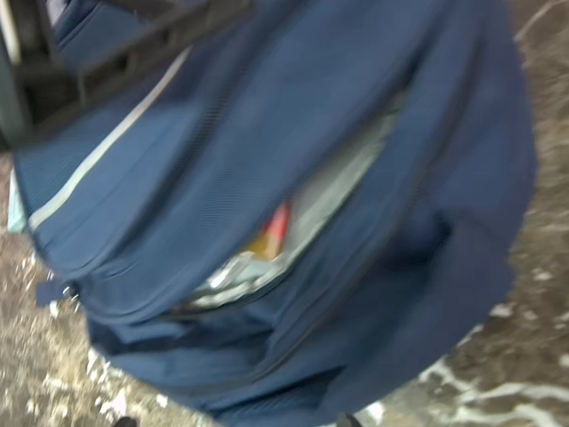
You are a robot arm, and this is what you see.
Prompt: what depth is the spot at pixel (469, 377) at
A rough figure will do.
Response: Roughly 0.18 metres

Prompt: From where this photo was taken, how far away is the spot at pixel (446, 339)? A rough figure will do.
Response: Roughly 0.16 metres

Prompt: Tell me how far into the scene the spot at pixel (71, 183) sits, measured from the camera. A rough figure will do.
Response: Roughly 0.16 metres

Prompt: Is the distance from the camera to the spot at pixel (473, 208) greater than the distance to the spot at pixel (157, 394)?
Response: No

